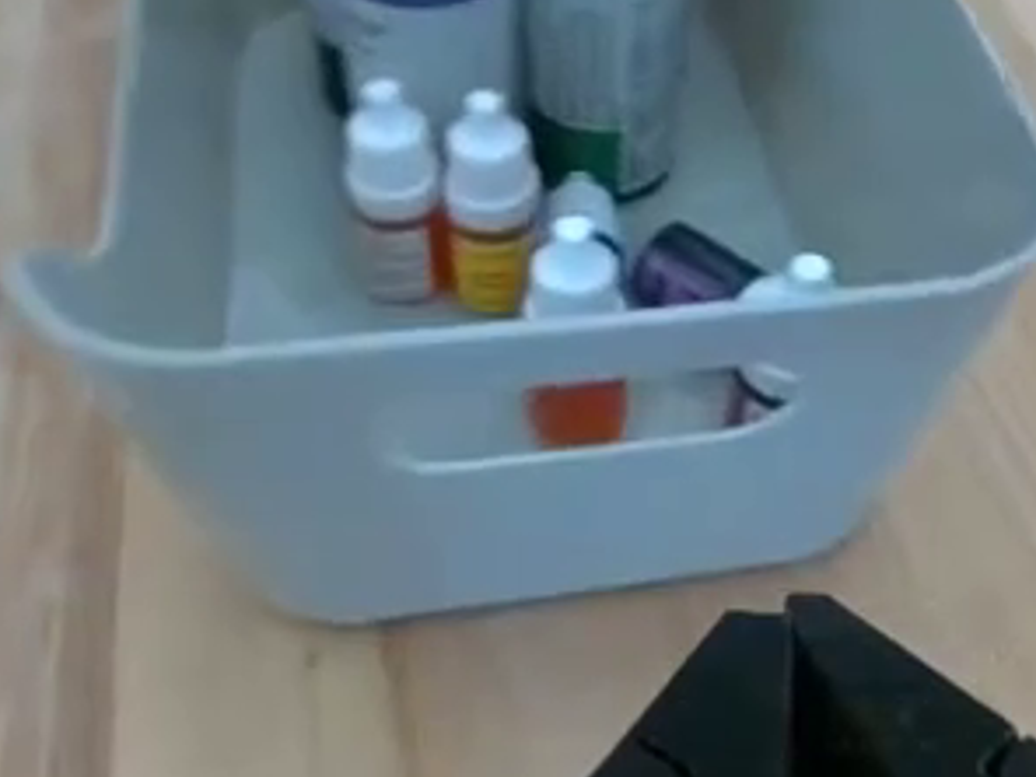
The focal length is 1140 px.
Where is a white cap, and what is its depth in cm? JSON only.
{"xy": [393, 173], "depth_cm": 20.9}
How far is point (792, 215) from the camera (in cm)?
25.9
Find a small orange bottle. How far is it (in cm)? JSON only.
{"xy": [579, 414], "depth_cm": 19.1}
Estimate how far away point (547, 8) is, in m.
0.22
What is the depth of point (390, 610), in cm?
19.3
